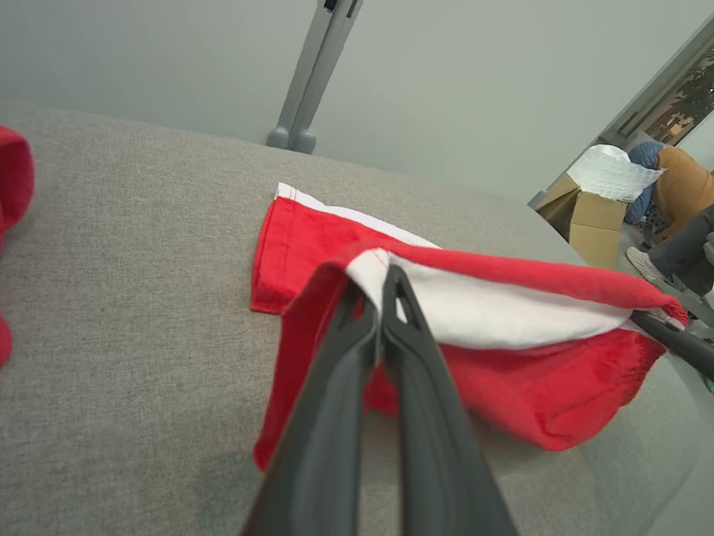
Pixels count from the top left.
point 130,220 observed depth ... 237 millimeters
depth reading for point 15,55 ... 411 millimeters
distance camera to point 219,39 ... 514 millimeters
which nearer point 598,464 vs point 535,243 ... point 598,464
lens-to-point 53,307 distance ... 184 millimeters
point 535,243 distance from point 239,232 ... 433 millimeters
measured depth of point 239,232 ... 273 millimeters
